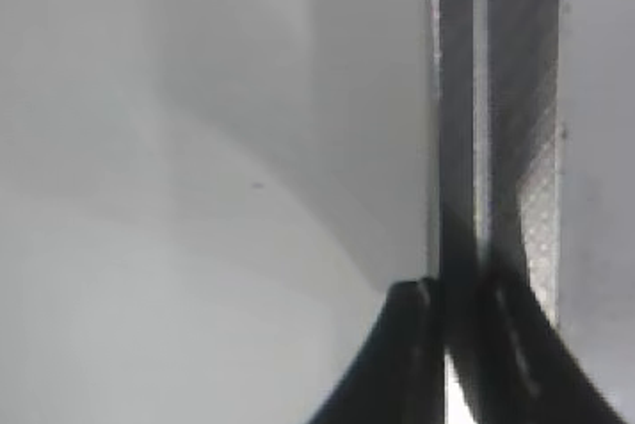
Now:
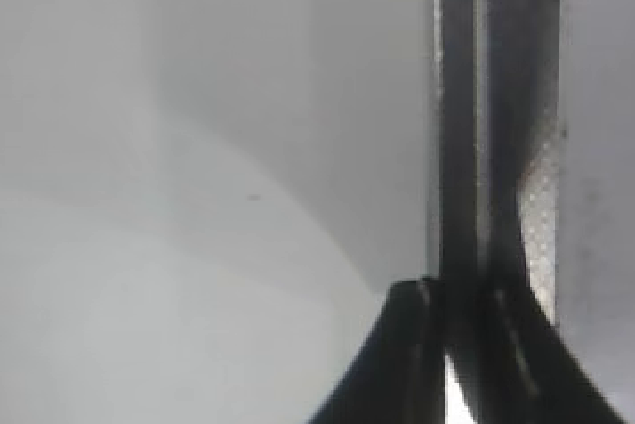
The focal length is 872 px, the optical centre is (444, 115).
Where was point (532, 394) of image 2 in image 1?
on the gripper
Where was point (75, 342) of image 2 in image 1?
[72, 315]
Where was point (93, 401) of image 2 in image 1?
[91, 375]
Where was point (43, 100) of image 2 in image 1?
[38, 69]
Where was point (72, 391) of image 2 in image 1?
[69, 364]
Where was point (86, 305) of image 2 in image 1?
[83, 277]
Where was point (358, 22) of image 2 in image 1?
out of view
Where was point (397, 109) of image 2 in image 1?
[396, 78]
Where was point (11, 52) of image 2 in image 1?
[5, 19]
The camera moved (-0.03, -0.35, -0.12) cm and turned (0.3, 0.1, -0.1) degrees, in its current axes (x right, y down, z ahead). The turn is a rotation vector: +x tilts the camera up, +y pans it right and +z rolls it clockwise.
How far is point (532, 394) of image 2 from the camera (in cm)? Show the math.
In image 1: it moves with the camera, so can't triangulate
Estimated depth ≈ 8.7 cm
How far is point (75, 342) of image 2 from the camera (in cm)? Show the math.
In image 1: (72, 315)
Lens distortion: small
Corrected for the turn = (72, 315) rotated by (-0.3, -0.1, 0.1) degrees = (69, 319)
Shift in y = 319 - 342 = -23 px
Pixels from centre = 319 - 115 = 204 px
Depth = (focal length · move down - pixels from centre · move ahead) / shift = (872 · (-0.35) - 204 · (-0.12)) / (-23) = (-305.2 - (-24.48)) / (-23) = -280.72 / (-23) = 12.2 cm
